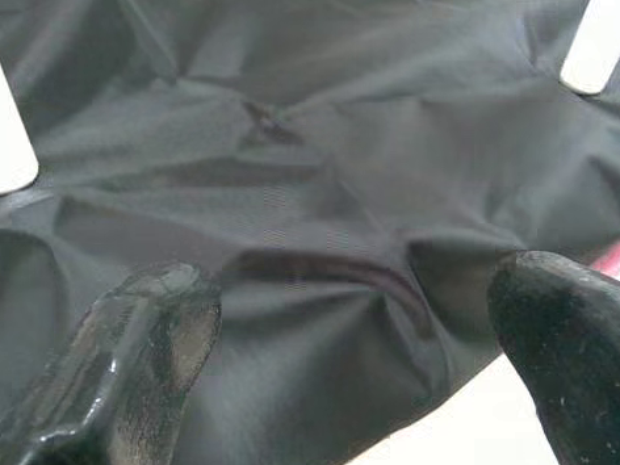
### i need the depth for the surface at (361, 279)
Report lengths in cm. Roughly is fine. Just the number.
15

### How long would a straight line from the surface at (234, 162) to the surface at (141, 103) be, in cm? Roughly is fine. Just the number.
4

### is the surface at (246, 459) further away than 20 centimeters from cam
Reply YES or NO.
NO

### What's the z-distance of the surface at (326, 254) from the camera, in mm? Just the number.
153

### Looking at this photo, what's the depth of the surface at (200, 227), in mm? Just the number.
150

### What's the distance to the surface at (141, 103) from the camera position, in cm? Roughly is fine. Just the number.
18

